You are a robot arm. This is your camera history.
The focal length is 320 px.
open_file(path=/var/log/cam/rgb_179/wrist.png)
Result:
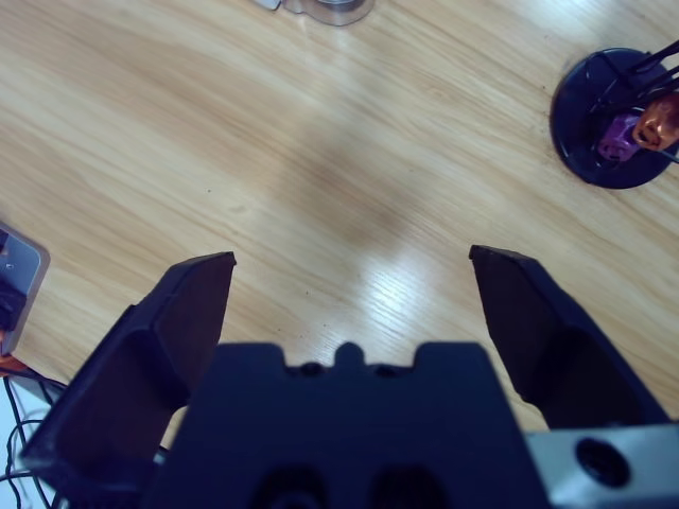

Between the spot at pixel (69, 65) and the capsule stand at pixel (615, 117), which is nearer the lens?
capsule stand at pixel (615, 117)
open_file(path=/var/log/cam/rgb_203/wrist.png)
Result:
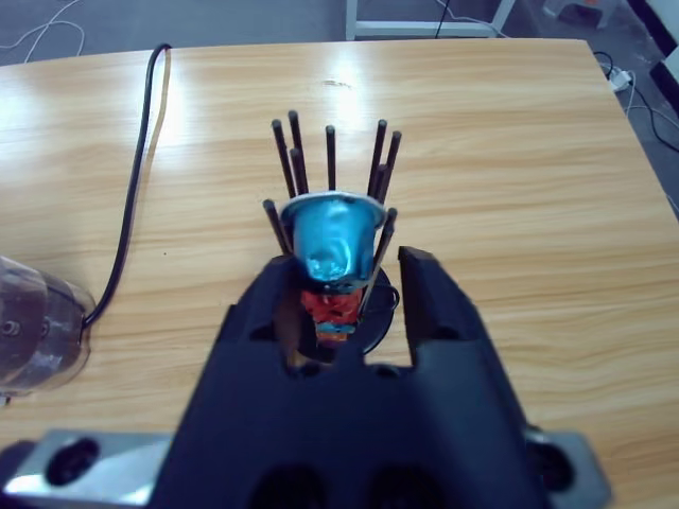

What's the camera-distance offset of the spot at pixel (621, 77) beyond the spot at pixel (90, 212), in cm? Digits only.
113.7
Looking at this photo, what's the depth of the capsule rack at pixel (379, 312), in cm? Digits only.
28.9
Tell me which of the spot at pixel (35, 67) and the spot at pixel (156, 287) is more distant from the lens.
spot at pixel (35, 67)
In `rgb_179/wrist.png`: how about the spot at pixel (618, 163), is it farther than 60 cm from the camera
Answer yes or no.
No
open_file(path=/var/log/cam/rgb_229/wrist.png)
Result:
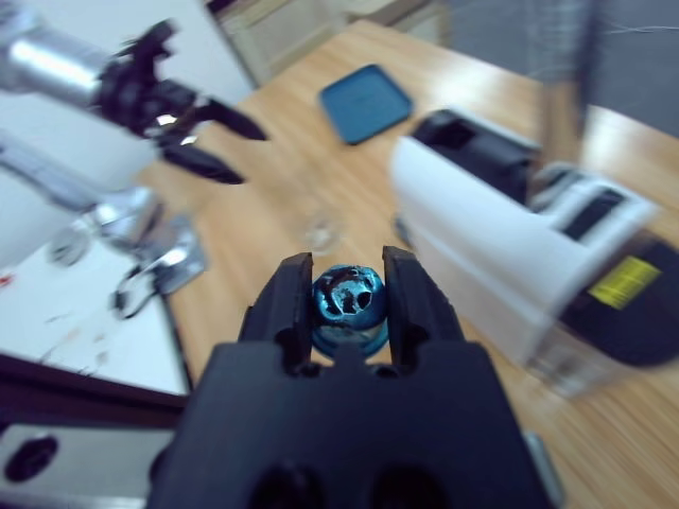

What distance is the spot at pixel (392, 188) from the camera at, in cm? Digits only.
56.4
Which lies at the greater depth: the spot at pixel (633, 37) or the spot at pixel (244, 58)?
spot at pixel (633, 37)
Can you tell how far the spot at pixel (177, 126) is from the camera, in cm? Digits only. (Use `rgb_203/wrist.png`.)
36.0
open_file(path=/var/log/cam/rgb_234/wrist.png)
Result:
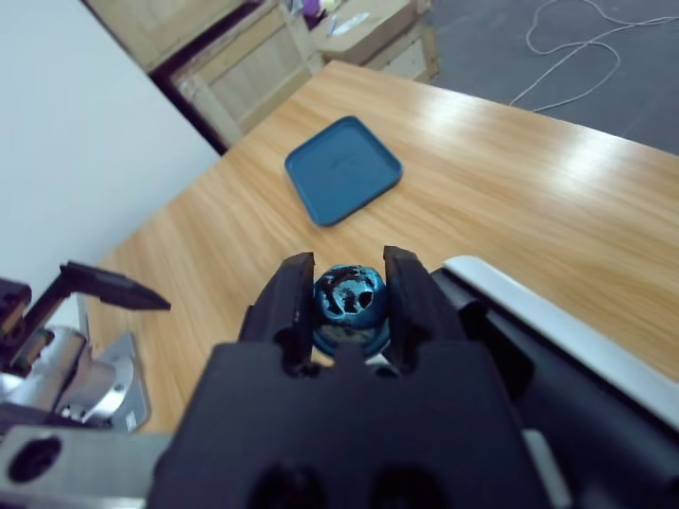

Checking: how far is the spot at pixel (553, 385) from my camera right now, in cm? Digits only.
10.6
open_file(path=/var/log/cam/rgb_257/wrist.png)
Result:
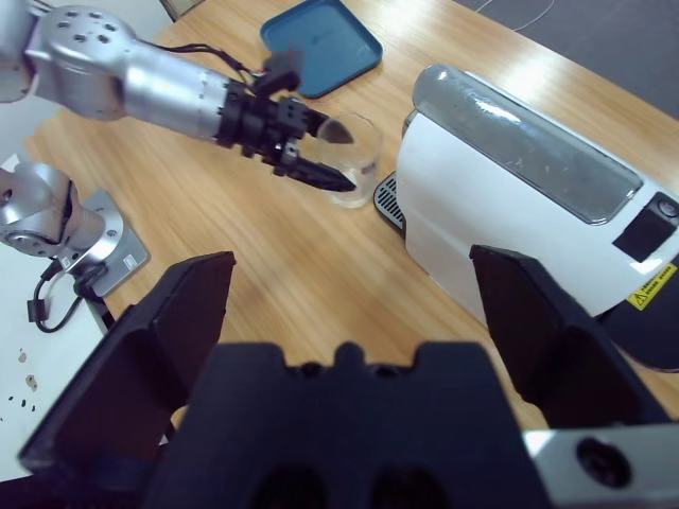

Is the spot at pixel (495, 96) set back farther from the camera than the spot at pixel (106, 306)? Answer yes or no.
No
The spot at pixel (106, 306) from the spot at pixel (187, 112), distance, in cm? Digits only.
37.0
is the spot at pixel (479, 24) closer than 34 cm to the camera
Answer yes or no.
No
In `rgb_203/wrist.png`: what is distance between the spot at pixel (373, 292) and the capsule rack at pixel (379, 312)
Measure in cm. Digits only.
2.0
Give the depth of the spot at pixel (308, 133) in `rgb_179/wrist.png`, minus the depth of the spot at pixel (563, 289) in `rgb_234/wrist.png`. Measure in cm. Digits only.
-6.7
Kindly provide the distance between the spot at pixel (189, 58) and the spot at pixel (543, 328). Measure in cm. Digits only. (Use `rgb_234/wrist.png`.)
103.8
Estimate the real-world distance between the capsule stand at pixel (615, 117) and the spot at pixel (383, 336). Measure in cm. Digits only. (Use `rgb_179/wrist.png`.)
23.9
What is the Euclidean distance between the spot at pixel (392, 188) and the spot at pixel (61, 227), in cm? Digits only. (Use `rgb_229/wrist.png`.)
93.7
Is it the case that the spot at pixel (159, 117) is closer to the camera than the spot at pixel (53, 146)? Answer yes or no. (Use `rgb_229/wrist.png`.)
Yes
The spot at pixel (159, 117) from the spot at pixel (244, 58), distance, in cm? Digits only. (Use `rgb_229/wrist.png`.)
84.2
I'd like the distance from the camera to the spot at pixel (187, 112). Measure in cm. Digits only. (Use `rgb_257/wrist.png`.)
28.2
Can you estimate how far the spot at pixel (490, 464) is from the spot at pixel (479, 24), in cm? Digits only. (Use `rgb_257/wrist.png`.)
71.6
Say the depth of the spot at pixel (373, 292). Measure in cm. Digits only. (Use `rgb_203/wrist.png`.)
29.8
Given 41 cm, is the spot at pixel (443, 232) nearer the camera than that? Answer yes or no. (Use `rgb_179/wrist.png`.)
Yes
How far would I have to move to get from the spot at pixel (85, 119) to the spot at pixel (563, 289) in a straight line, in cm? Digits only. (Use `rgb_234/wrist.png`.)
87.4
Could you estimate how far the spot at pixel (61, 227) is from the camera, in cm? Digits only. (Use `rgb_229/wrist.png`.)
87.0
